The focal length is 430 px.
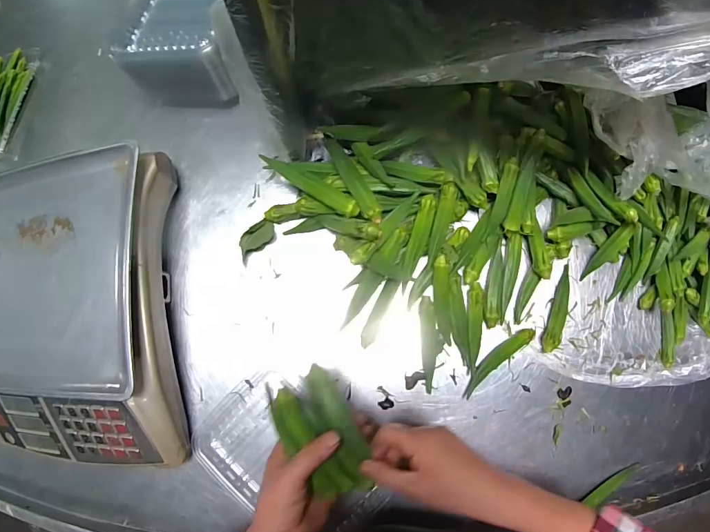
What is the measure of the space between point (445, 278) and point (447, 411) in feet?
0.481

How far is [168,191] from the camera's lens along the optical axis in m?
0.427

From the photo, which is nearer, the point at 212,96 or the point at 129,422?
the point at 129,422

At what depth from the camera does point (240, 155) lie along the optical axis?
47.5cm

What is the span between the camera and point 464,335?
43.5cm

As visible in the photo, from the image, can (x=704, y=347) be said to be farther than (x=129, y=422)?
Yes

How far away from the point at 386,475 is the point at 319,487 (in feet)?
0.227

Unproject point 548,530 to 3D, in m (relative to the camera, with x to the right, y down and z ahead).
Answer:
(0.144, 0.213, 0.265)

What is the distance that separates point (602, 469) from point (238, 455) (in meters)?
0.432

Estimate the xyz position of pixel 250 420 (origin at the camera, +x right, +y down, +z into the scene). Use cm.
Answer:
(-12.0, 16.5, 43.8)

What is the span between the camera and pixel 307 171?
426 millimetres

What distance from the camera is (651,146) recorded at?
13.00 inches

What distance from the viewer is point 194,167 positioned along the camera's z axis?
475 millimetres

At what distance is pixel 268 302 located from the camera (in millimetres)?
458

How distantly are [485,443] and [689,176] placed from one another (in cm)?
38.0

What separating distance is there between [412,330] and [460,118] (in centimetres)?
23.2

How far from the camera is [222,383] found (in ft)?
1.456

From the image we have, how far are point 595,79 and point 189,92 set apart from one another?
448mm

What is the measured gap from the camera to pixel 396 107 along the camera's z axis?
429 millimetres

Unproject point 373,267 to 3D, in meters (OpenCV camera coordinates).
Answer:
(0.019, 0.001, 0.429)
